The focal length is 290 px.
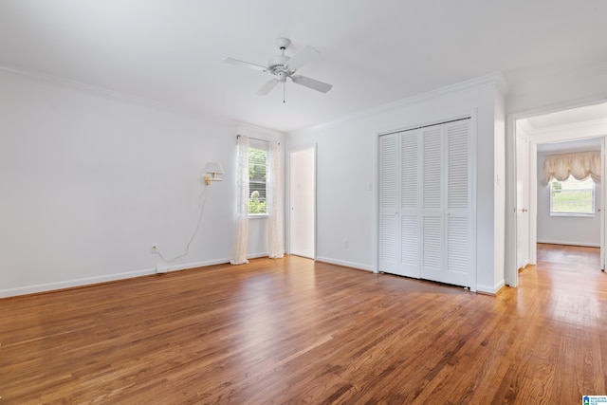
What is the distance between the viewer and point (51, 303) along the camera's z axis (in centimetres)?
321

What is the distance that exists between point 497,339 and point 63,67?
512 cm

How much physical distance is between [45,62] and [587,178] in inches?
429

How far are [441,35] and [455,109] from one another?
4.53ft

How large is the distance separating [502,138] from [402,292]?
7.72ft

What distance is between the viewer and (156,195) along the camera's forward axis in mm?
4500

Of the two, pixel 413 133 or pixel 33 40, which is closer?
pixel 33 40

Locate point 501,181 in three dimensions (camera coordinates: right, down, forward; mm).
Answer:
(2507, -265, 3717)

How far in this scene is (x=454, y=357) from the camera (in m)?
2.08

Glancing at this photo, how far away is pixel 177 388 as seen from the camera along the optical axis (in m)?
1.73

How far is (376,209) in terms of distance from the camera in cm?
462

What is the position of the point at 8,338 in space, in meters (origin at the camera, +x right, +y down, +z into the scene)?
(-2.40, 1.10, 2.38)

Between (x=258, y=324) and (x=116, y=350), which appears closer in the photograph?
(x=116, y=350)

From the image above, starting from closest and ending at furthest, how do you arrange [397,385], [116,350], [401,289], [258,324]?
[397,385]
[116,350]
[258,324]
[401,289]

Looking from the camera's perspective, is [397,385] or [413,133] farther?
[413,133]

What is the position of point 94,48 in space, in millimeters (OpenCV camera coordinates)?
(-2069, -1520, 2900)

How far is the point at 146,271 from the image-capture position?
4395 millimetres

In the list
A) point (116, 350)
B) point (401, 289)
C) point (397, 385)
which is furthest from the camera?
point (401, 289)

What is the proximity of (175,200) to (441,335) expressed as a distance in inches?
161

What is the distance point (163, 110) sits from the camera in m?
4.57

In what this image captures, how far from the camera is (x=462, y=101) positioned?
374cm

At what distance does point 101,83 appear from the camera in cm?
379

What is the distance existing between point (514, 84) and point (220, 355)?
4494 mm
